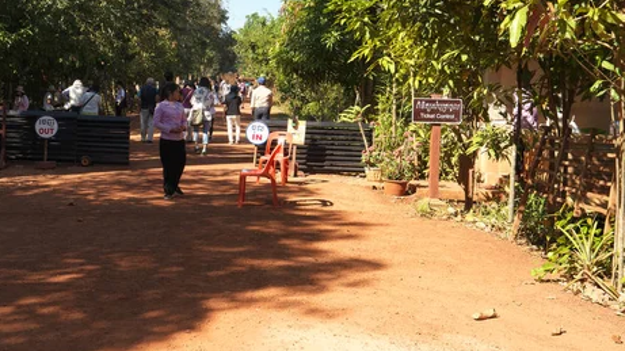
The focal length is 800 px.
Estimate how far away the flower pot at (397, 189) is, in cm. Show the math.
Opposite edges: (383, 188), (407, 188)
Physical size ≈ 39.1 cm
Size in pixels = 407 - 383 = 24 px
Depth = focal length · physical size / size in pixels = 800 · 39.1 / 24 = 1303.3 cm
